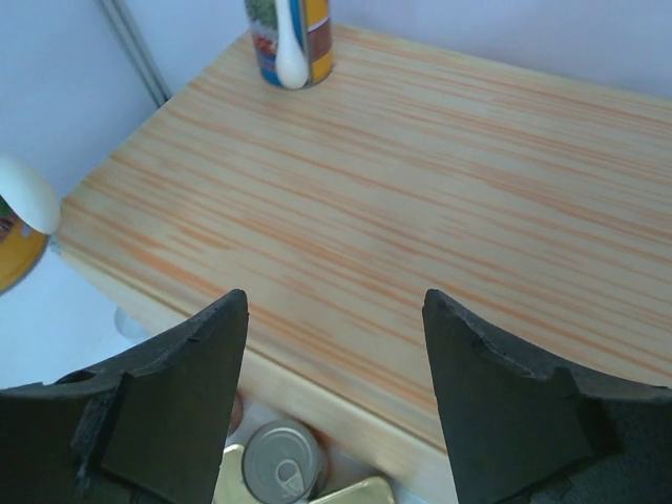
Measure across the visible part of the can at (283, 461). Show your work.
Real size ≈ 7.9 cm
Endpoints: (243, 461), (326, 461)
Size in pixels = 326 − 243 = 83 px
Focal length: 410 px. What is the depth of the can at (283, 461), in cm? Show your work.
Distance = focal length × real size ÷ size in pixels = 410 × 7.9 ÷ 83 = 39.0 cm
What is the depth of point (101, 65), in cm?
73.5
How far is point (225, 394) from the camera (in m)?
0.119
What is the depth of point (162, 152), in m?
0.304
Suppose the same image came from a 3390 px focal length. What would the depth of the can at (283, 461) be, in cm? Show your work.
Distance = focal length × real size ÷ size in pixels = 3390 × 7.9 ÷ 83 = 322.7 cm
